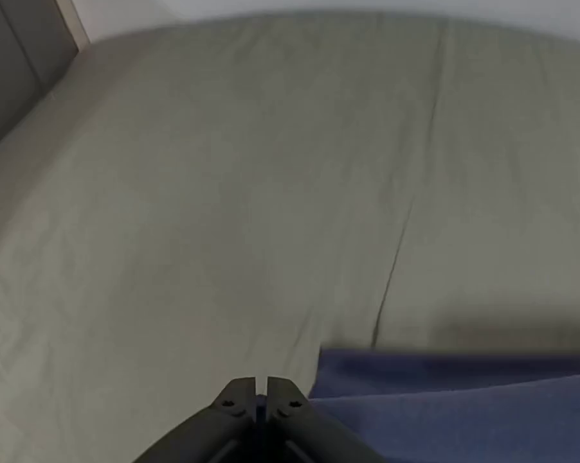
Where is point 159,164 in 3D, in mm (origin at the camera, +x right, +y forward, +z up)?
(-132, 350, 68)

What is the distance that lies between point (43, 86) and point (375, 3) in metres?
0.631

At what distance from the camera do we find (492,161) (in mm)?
308

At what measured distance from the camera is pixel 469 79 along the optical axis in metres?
0.396

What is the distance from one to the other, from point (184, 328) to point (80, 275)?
0.113 m

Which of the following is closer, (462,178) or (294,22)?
(462,178)

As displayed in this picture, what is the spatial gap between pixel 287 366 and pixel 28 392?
19.8 centimetres

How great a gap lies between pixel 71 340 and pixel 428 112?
39.5 centimetres

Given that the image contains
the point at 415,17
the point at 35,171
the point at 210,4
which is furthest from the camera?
the point at 210,4

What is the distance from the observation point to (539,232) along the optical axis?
0.843 ft

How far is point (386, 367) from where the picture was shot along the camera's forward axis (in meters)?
0.205

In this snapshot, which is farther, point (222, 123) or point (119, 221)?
point (222, 123)

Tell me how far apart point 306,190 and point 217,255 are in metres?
0.093

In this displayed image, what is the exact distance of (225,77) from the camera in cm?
44.5

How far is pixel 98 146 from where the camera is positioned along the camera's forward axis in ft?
1.274

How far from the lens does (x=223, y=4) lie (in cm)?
59.8

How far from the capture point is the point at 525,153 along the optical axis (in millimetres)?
311

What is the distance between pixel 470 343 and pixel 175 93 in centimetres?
42.9

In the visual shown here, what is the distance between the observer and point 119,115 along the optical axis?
1.391 feet

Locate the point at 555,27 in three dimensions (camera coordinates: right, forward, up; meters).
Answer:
(0.496, 0.488, 0.366)

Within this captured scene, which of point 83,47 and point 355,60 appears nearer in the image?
point 355,60

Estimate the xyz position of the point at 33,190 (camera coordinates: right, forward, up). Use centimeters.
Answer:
(-29.7, 35.5, 4.7)

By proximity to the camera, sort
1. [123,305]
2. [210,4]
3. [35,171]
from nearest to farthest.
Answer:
[123,305], [35,171], [210,4]
